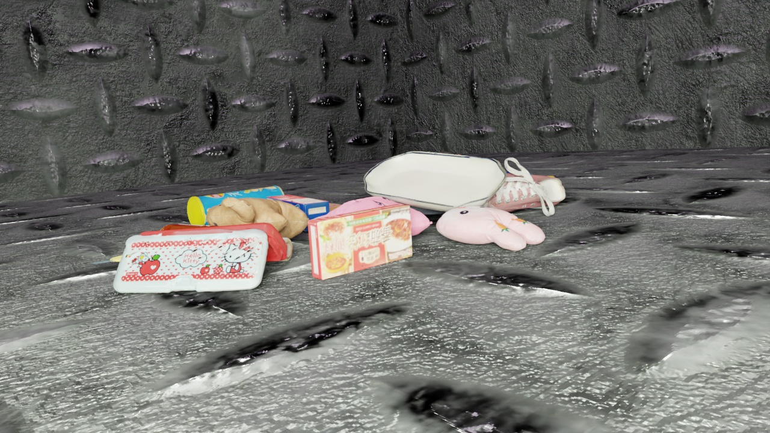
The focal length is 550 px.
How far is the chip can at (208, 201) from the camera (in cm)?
123.6
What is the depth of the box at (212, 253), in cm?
72.7
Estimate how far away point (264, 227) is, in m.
0.79
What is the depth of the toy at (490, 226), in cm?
82.4
